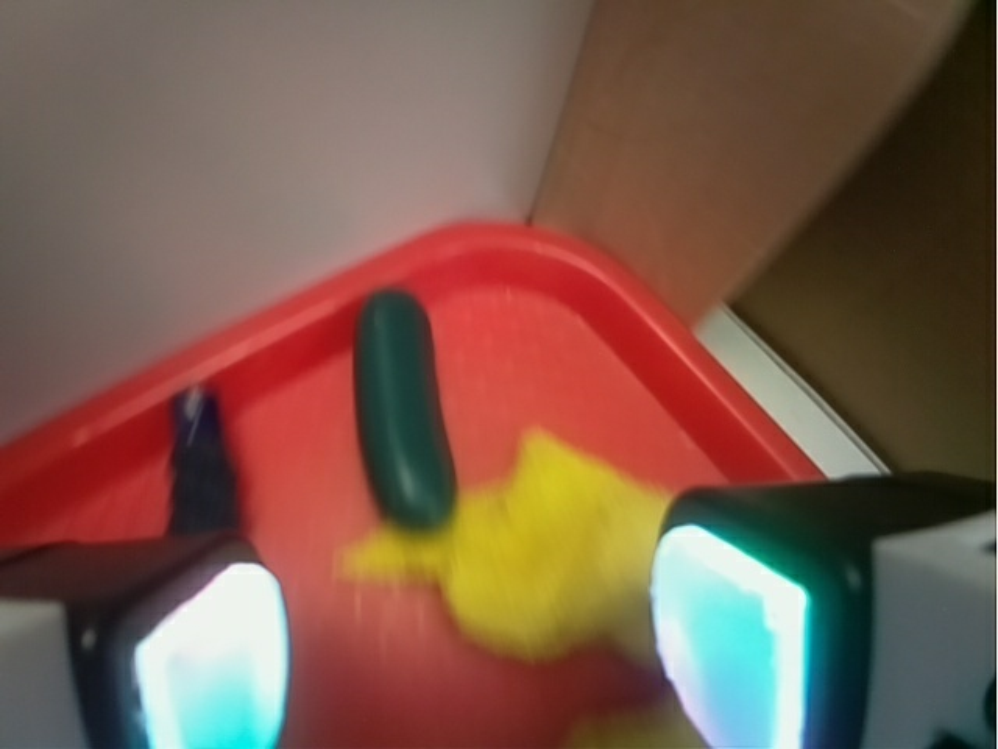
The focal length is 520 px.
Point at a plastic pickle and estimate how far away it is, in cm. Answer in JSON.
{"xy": [403, 408], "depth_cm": 13.6}
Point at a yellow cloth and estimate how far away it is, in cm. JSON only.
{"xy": [538, 554], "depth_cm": 11.6}
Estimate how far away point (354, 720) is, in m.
0.12
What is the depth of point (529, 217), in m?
0.20
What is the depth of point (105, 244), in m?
0.12
